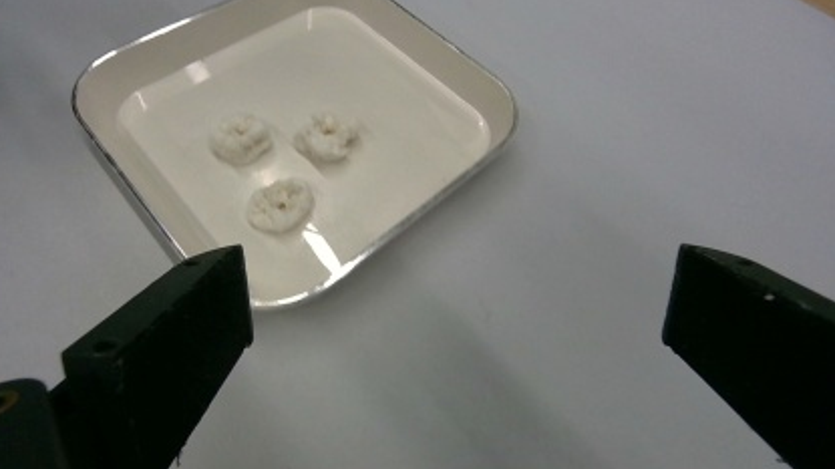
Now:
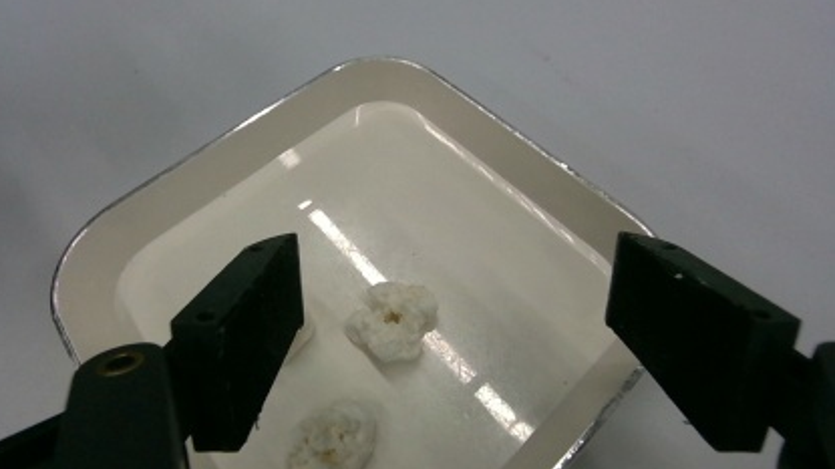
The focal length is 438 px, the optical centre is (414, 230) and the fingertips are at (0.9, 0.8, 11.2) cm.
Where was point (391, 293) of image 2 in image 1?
[327, 116]
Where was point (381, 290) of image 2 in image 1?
[320, 114]
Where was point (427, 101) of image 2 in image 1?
[362, 5]
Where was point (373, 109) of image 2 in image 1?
[322, 12]
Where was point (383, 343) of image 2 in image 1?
[320, 143]
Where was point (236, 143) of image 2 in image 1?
[210, 21]
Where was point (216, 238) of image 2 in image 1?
[194, 89]
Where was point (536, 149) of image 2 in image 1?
[434, 35]
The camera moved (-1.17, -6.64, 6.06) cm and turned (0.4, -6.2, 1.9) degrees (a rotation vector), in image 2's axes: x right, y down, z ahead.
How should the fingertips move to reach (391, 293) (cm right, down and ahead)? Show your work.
Same point in image 1: (327, 116)
Lens distortion: small
With the camera's turn undone = (327, 116) rotated by (-0.4, 6.2, -1.9) degrees = (372, 123)
Parallax in y = 123 - 293 = -170 px
Pixels from centre = 123 - 230 = -107 px
Depth = (focal length * move down - pixels from centre * move ahead) / parallax = (438 * (-6.64) - (-107) * 6.06) / (-170) = (-2908.32 - (-648.42)) / (-170) = -2259.9 / (-170) = 13.3 cm
Right of the camera = (x - centre x) * depth / focal length = (391 - 414) * 13.3 / 438 = -0.7 cm
Down from the camera = (y - centre y) * depth / focal length = (293 - 230) * 13.3 / 438 = 1.9 cm
From the fingertips = (right, down, depth) - fingertips = (-0.7, 1.9, 13.3) - (0.9, 0.8, 11.2) = (-1.6, 1.1, 2.1) cm
Would closing now pinch that exact spot? no
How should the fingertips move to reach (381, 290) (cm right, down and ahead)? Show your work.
Same point in image 1: (320, 114)
Lens distortion: small
With the camera's turn undone = (320, 114) rotated by (-0.4, 6.2, -1.9) degrees = (365, 122)
Parallax in y = 122 - 290 = -168 px
Pixels from centre = 122 - 230 = -108 px
Depth = (focal length * move down - pixels from centre * move ahead) / parallax = (438 * (-6.64) - (-108) * 6.06) / (-168) = (-2908.32 - (-654.48)) / (-168) = -2253.84 / (-168) = 13.4 cm
Right of the camera = (x - centre x) * depth / focal length = (381 - 414) * 13.4 / 438 = -1.0 cm
Down from the camera = (y - centre y) * depth / focal length = (290 - 230) * 13.4 / 438 = 1.8 cm
From the fingertips = (right, down, depth) - fingertips = (-1.0, 1.8, 13.4) - (0.9, 0.8, 11.2) = (-1.9, 1.0, 2.2) cm
Would closing now pinch that exact spot? no
